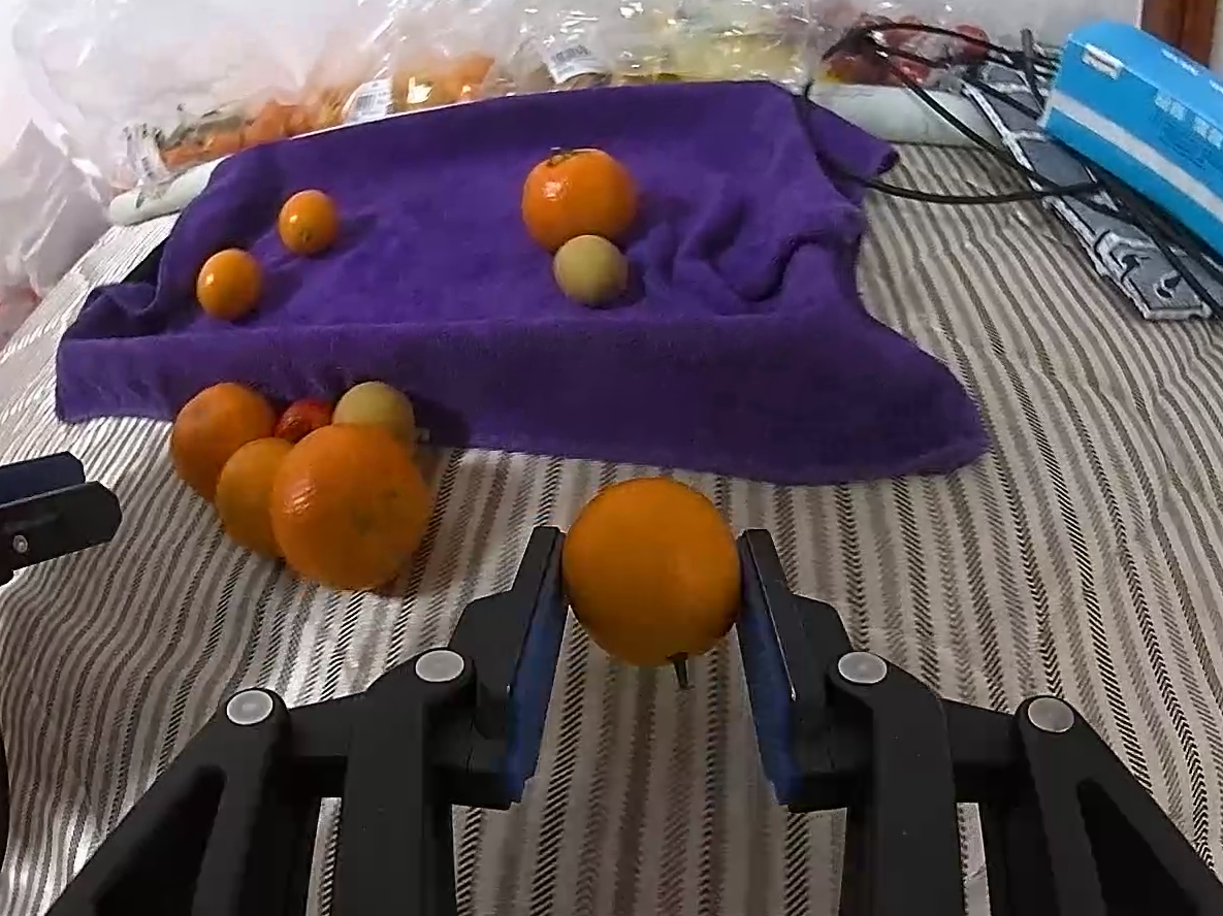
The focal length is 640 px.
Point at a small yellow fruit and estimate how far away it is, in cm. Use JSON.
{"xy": [589, 267], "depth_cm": 21.2}
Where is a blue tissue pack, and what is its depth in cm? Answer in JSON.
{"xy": [1129, 99], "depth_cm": 19.8}
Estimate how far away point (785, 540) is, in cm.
15.3
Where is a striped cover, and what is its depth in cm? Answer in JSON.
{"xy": [1157, 551], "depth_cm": 12.9}
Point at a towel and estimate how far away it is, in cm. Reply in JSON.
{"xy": [739, 356], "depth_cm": 15.4}
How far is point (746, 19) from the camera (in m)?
0.307
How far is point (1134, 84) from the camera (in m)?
0.192
